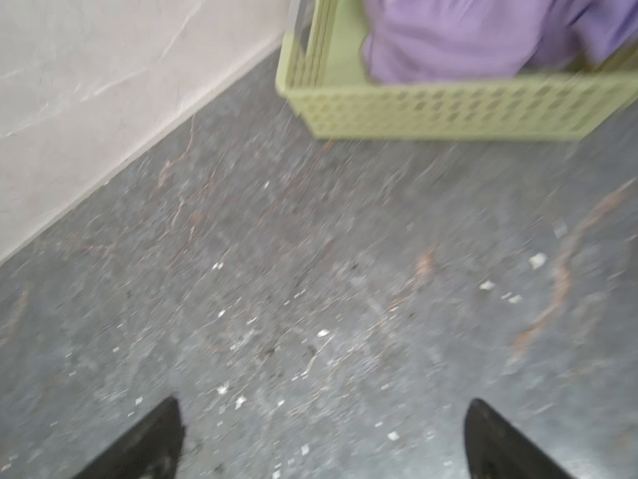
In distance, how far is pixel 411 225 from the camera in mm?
294

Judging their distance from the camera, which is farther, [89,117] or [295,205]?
[89,117]

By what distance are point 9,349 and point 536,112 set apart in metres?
0.694

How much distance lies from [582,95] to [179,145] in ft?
1.447

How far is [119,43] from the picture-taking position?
1.142 feet

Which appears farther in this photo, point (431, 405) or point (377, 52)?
point (377, 52)

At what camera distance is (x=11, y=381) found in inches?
15.95

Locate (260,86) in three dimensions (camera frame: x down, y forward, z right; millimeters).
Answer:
(-192, 395, -78)

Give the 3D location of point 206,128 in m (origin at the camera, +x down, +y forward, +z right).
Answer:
(-0.143, 0.406, -0.154)

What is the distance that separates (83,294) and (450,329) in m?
0.462

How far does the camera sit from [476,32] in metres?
0.260

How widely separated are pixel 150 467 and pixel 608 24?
1.068 feet

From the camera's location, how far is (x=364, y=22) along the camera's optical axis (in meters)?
0.364

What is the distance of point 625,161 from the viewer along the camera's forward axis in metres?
0.251

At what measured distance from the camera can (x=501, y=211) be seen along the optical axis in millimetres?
271

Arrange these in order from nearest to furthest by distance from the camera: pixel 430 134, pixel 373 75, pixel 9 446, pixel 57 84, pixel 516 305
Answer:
pixel 516 305 → pixel 430 134 → pixel 373 75 → pixel 57 84 → pixel 9 446

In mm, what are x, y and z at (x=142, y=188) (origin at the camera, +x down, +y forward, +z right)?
(-66, 415, -247)

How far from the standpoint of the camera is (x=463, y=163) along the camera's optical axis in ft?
0.959

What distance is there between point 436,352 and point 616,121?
0.842 ft

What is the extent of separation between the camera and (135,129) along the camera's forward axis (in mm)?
438

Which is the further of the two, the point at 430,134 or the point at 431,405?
the point at 430,134

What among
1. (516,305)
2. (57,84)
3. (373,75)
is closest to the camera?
(516,305)

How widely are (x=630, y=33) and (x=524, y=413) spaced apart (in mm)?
267
